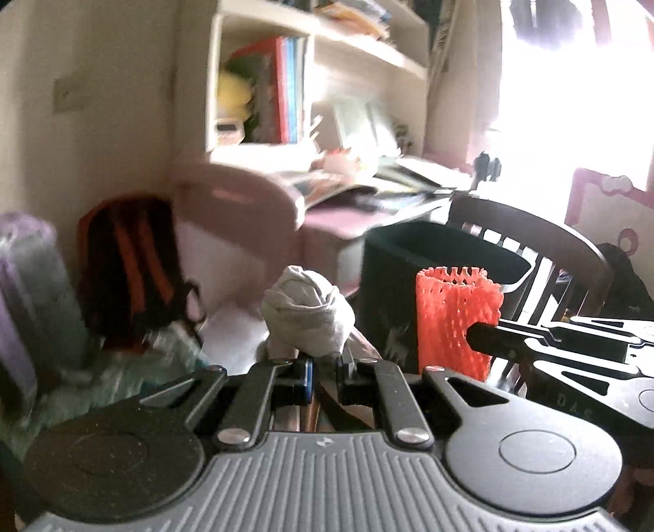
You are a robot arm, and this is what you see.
From where the camera is, is the sleeve at (455, 319) the more distant one compared to point (307, 209)?
no
How distant is point (103, 75) from point (478, 51) (millimeters)? No need to be exact.
roughly 1532 millimeters
How far would I have to move to get from point (220, 104) to the sleeve at (455, 319) in a straight line (millimeters)? No need to be exact.
roughly 674 millimeters
What is the depth value of point (299, 74) (millimeters)? No need to be exact.
roughly 655 millimeters
